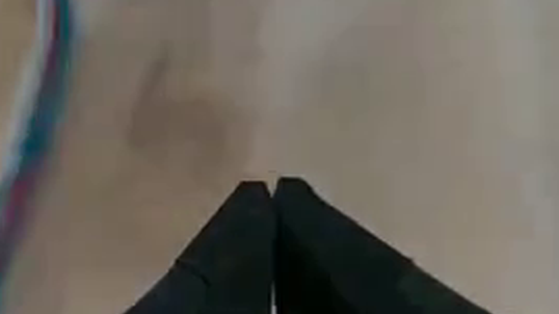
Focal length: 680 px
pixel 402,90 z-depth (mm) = 246
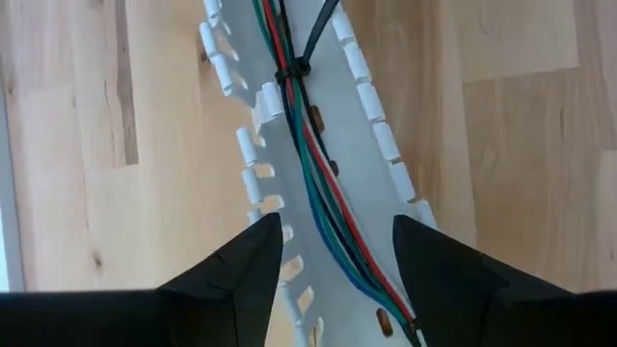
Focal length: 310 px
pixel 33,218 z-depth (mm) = 212
